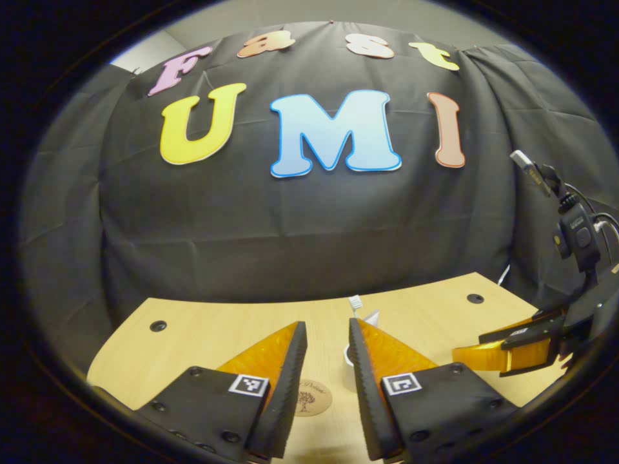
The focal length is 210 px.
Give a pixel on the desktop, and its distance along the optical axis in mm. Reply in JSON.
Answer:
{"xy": [209, 326], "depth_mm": 450}

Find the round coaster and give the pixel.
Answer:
(309, 397)

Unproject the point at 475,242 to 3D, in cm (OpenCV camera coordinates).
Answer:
(67.3, 4.2, 64.5)

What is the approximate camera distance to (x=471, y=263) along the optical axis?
666 millimetres

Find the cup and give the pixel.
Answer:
[348, 365]

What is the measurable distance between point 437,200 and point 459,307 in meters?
0.405

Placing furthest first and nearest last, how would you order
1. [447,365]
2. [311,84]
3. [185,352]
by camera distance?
[311,84], [185,352], [447,365]

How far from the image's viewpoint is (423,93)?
0.517m

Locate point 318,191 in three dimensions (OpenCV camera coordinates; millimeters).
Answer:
(24, -137, 597)

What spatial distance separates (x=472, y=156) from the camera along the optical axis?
22.36 inches

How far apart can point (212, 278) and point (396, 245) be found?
0.637m

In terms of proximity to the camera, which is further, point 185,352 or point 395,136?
point 395,136

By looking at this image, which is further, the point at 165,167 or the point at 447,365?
the point at 165,167

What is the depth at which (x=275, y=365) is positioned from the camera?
0.084 m

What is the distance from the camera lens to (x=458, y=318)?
15.04 inches

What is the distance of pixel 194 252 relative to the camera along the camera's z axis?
619mm

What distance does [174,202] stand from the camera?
57.7 cm

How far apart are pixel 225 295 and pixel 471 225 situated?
97.1 centimetres

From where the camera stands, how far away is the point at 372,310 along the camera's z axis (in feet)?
1.602

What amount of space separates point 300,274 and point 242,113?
62.5 cm
